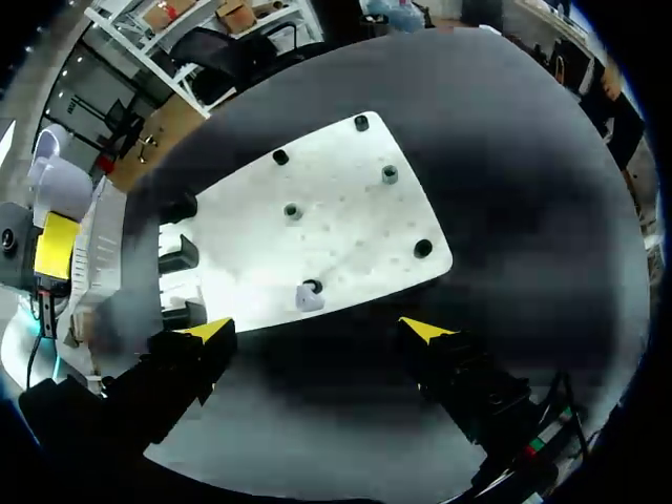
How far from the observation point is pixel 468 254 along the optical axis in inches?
5.37

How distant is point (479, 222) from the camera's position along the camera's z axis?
138mm

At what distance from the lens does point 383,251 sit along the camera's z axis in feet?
0.494

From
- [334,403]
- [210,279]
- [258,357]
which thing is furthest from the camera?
[210,279]

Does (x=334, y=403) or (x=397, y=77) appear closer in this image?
(x=334, y=403)

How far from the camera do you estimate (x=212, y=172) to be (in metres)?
0.241

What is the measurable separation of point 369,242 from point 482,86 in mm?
240

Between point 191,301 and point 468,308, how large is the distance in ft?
0.814

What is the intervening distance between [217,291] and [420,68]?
13.25 inches

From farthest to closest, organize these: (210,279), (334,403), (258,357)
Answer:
(210,279) > (258,357) > (334,403)

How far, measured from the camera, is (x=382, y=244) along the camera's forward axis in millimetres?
152

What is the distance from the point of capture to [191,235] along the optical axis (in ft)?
0.706

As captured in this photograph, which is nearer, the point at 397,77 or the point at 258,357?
the point at 258,357

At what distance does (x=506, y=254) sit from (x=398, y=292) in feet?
0.301

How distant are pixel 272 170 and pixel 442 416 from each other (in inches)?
10.13

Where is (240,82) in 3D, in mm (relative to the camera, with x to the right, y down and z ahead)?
(-327, -642, 661)

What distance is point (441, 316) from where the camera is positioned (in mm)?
133

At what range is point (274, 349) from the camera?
0.165m

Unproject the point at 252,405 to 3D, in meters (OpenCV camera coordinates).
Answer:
(-0.066, 0.149, 0.158)

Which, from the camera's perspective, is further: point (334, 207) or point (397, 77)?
point (397, 77)

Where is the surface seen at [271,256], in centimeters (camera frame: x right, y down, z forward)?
(-4.2, 1.0, 17.7)

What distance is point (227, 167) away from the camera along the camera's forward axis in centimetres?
23.3

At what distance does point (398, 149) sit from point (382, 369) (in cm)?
17.1
